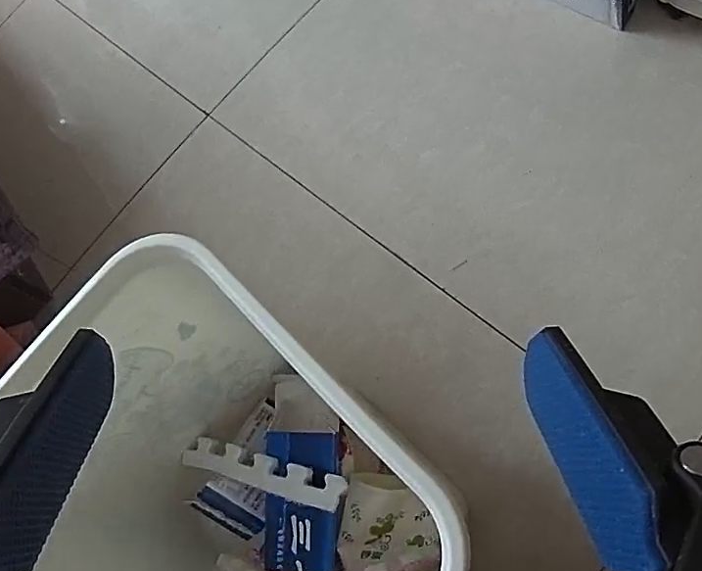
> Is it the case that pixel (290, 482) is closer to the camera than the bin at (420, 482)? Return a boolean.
False
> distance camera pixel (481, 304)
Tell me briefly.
Roughly 49.6 centimeters.
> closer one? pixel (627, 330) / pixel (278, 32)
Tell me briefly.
pixel (627, 330)
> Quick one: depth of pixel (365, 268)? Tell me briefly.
Roughly 53.6 centimeters.
